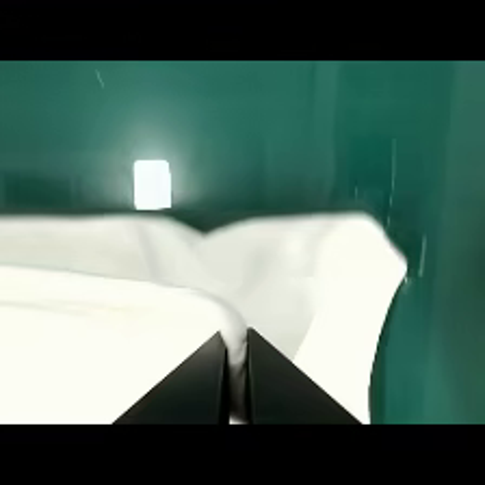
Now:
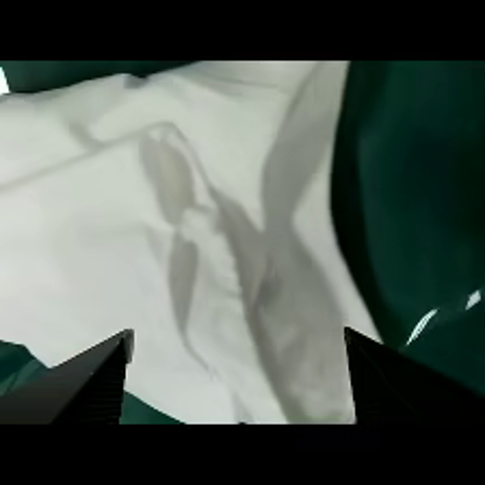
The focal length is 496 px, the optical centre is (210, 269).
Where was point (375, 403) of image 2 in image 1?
on the gripper
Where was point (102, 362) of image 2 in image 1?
on the gripper
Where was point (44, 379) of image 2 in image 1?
on the gripper
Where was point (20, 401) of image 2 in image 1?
on the gripper
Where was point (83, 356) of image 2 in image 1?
on the gripper
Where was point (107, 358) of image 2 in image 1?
on the gripper
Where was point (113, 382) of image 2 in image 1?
on the gripper
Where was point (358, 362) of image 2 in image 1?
on the gripper
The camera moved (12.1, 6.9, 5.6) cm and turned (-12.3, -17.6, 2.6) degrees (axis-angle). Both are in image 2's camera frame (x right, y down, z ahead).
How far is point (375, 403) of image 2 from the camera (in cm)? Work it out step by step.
Match in image 1: it moves with the camera, so can't triangulate
Estimated depth ≈ 13.9 cm
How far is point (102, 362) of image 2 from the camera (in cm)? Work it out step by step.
Match in image 1: it moves with the camera, so can't triangulate
Estimated depth ≈ 14.1 cm
